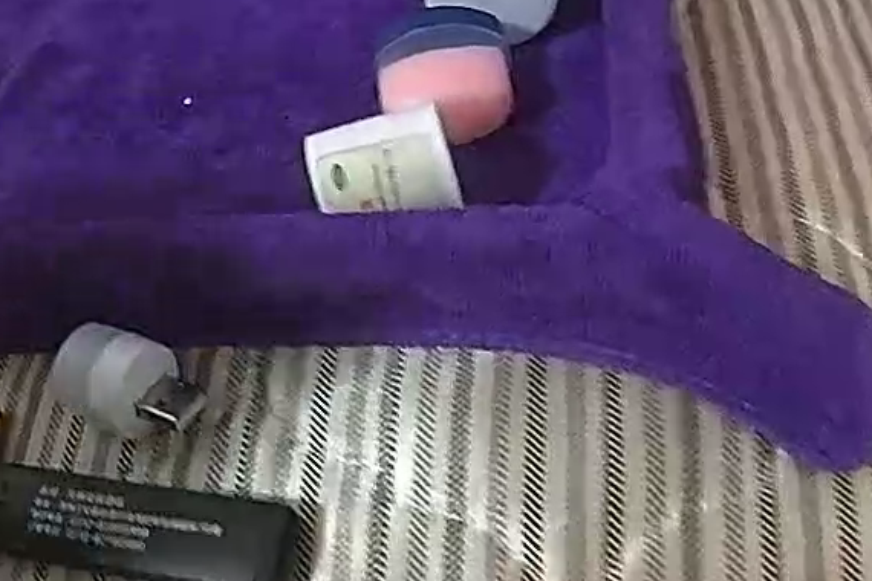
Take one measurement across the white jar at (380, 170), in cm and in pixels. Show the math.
Real size ≈ 3.2 cm
Edge pixels: (311, 185), (450, 155)
Size in the image = √((450 − 311)² + (185 − 155)²) = 142 px
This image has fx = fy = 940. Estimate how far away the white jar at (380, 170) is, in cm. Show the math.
Distance = focal length × real size / size in the image = 940 × 3.2 / 142 = 21.2 cm
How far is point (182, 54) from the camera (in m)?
0.286
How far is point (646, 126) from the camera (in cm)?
18.2
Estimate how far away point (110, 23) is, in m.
0.309
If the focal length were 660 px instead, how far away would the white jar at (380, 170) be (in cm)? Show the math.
Distance = focal length × real size / size in the image = 660 × 3.2 / 142 = 14.9 cm
